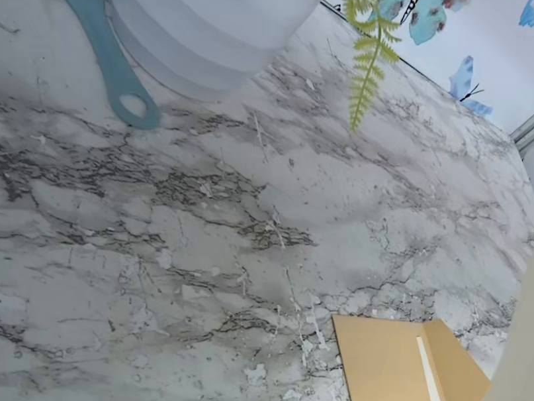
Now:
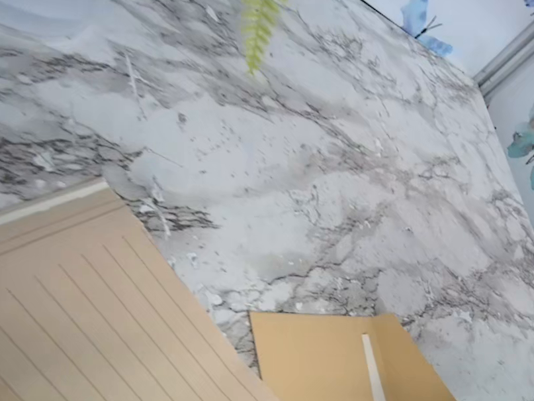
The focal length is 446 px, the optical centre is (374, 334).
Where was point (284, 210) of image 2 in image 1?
[363, 236]
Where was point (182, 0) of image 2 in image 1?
[290, 74]
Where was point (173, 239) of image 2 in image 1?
[286, 252]
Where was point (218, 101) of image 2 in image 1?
[315, 150]
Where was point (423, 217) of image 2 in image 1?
[469, 250]
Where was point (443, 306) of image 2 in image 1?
[487, 326]
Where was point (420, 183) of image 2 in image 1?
[466, 222]
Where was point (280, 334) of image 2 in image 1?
[361, 332]
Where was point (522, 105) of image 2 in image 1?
out of view
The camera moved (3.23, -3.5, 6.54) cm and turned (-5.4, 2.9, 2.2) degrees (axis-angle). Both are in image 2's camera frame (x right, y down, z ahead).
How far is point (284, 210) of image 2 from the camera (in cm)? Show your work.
Same point in image 1: (363, 236)
Lens distortion: small, but non-square pixels can throw off triangulation
Depth ≈ 33.7 cm
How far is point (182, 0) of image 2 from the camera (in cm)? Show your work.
Same point in image 1: (290, 74)
Lens distortion: small, but non-square pixels can throw off triangulation
Depth ≈ 33.6 cm
